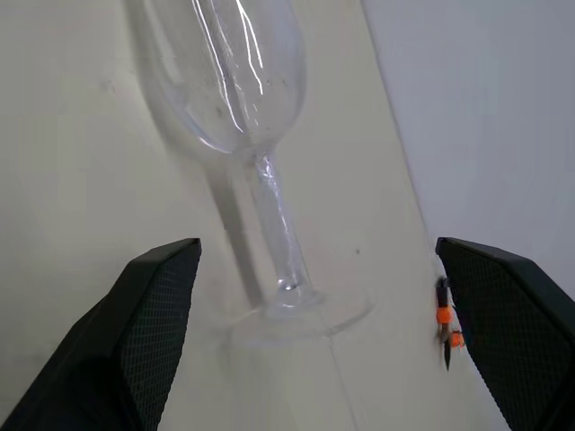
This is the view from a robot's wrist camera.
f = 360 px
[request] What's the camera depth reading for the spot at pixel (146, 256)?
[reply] 7.8cm
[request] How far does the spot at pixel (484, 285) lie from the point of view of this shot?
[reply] 7.8cm
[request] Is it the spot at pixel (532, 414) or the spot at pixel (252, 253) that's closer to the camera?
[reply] the spot at pixel (532, 414)
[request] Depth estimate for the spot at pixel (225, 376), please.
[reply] 16.8cm
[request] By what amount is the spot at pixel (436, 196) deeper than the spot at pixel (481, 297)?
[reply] 50.2cm
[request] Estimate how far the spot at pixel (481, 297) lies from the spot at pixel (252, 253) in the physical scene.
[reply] 13.6cm
